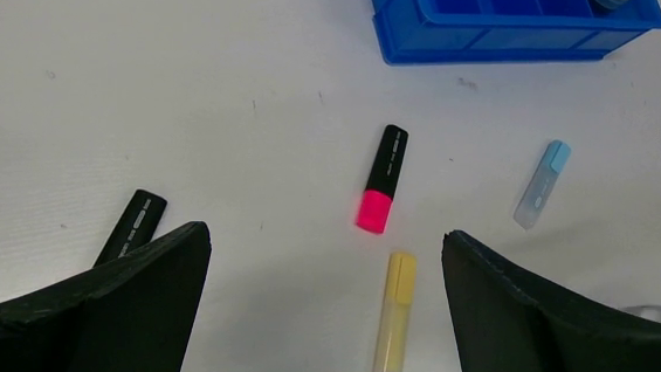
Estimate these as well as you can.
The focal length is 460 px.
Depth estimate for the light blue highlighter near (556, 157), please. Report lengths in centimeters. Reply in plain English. The distance between the lens and the light blue highlighter near (556, 157) is 50.3 cm.
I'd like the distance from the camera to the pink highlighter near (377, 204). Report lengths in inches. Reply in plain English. The distance between the lens and the pink highlighter near (377, 204) is 15.8 in.
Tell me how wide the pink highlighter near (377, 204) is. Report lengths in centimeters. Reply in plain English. In reality, the pink highlighter near (377, 204) is 2.5 cm wide.
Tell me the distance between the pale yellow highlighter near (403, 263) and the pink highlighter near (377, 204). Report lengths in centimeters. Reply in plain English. The vector from the pale yellow highlighter near (403, 263) to the pink highlighter near (377, 204) has a length of 5.6 cm.
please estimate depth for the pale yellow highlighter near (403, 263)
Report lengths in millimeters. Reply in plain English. Looking through the camera, the pale yellow highlighter near (403, 263) is about 398 mm away.
